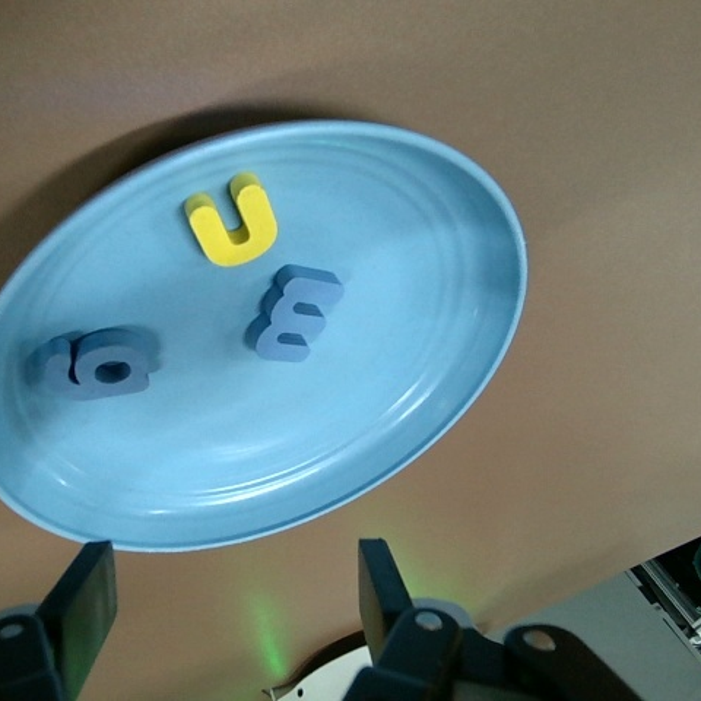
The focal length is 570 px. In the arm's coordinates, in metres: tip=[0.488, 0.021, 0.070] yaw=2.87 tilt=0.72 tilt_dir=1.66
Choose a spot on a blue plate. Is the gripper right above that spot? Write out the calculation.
Blue plate: at (403, 381)
Spot straight below the gripper: (186, 387)
Offset right in the picture: about 0.092 m
Offset up in the picture: about -0.023 m
Picture right, in the arm's axes = (cos(yaw), sin(yaw)) = (cos(2.87), sin(2.87)) = (-0.963, 0.268)
Picture up, in the arm's axes = (-sin(yaw), cos(yaw)) = (-0.268, -0.963)
Move = offset right * picture right + offset up * picture up = 0.092 * (-0.963, 0.268) + (-0.023) * (-0.268, -0.963) = (-0.082, 0.047) m
Goal = tip + move = (0.488, 0.021) + (-0.082, 0.047) = (0.406, 0.068) m
Distance to move = sqrt((-0.082)^2 + 0.047^2) = 0.095 m
Lined up (within 0.02 m)? 0.095 >= 0.02, so no
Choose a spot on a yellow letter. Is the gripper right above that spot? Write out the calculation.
Yellow letter: at (232, 251)
Spot straight below the gripper: (186, 387)
Offset right in the picture: about 0.019 m
Offset up in the picture: about 0.060 m
Picture right, in the arm's axes = (cos(yaw), sin(yaw)) = (cos(2.87), sin(2.87)) = (-0.963, 0.268)
Picture up, in the arm's axes = (-sin(yaw), cos(yaw)) = (-0.268, -0.963)
Move = offset right * picture right + offset up * picture up = 0.019 * (-0.963, 0.268) + 0.060 * (-0.268, -0.963) = (-0.034, -0.053) m
Goal = tip + move = (0.488, 0.021) + (-0.034, -0.053) = (0.454, -0.032) m
Distance to move = sqrt((-0.034)^2 + (-0.053)^2) = 0.063 m
Lined up (within 0.02 m)? 0.063 >= 0.02, so no
